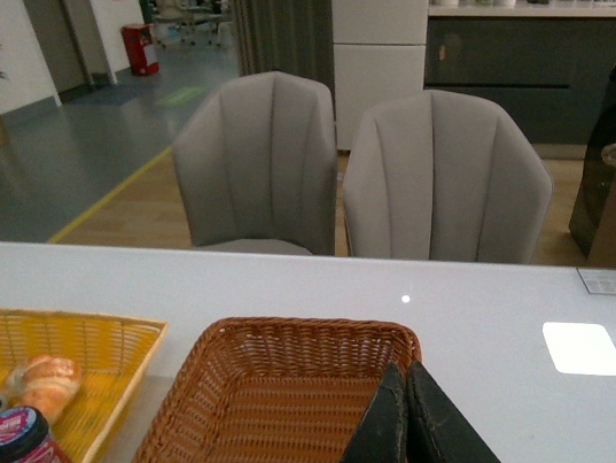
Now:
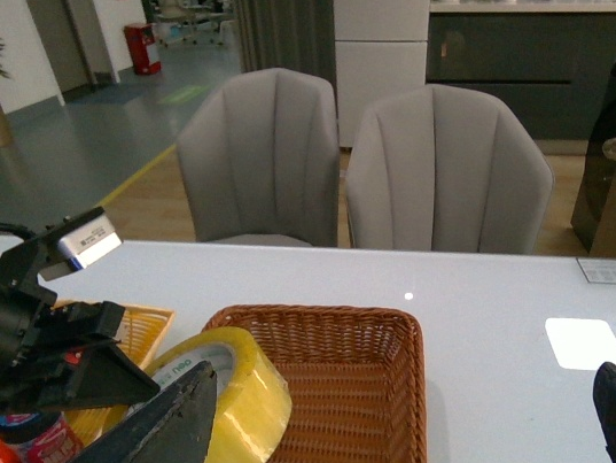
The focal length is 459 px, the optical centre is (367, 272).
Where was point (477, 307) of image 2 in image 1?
[476, 318]
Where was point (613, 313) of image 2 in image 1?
[614, 325]
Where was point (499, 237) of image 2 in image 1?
[498, 244]
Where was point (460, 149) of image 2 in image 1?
[459, 156]
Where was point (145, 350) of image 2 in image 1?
[137, 363]
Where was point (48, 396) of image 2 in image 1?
moved
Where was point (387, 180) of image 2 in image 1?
[385, 187]
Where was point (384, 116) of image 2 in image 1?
[383, 122]
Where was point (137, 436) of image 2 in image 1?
on the gripper
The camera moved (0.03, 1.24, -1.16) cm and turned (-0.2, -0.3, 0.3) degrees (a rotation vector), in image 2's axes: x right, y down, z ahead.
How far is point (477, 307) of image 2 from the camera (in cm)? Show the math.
Same point in image 1: (476, 318)
Lens distortion: small
Without the rotation = (476, 318) rotated by (0.2, 0.3, -0.3) degrees = (479, 316)
Parallax in y = 316 - 307 = 9 px, too small to triangulate
Depth: about 68.3 cm
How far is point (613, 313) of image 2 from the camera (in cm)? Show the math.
Same point in image 1: (614, 325)
Lens distortion: small
Without the rotation = (614, 325) rotated by (0.2, 0.3, -0.3) degrees = (617, 322)
Parallax in y = 322 - 313 = 9 px, too small to triangulate
Depth: about 67.7 cm
